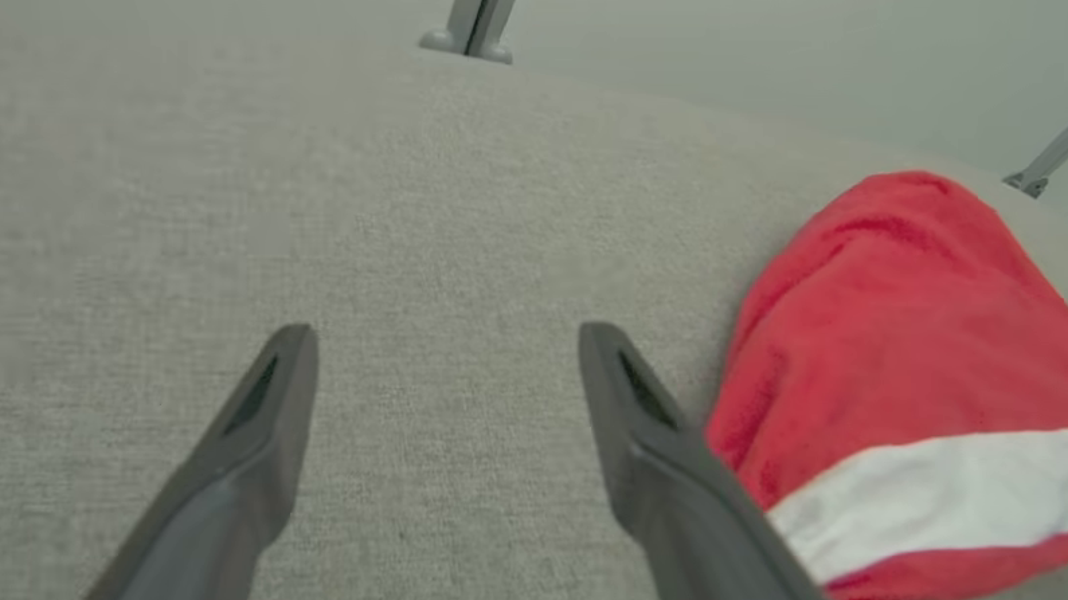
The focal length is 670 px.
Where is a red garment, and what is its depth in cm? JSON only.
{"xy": [949, 448], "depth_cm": 18.9}
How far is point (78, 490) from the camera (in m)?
0.153
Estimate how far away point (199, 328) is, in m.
0.192
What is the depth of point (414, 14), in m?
0.707
